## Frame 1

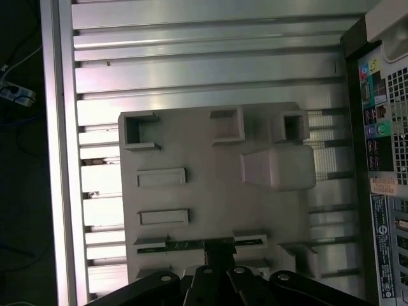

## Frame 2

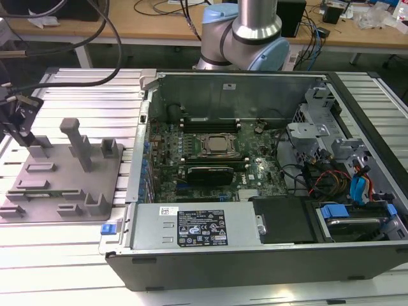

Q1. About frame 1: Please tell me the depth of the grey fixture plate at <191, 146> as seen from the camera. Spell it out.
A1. Twelve inches

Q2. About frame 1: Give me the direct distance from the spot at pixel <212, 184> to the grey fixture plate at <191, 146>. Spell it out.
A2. Two inches

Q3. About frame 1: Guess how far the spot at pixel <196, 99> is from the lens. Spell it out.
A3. Twelve inches

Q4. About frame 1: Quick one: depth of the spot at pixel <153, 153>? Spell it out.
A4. Twelve inches

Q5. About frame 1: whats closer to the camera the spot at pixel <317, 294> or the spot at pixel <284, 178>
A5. The spot at pixel <317, 294>

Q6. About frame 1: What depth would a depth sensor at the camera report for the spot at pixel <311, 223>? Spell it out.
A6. Twelve inches

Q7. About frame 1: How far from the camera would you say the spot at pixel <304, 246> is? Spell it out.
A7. Eleven inches

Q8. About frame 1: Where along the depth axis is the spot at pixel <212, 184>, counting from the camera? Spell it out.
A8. Twelve inches

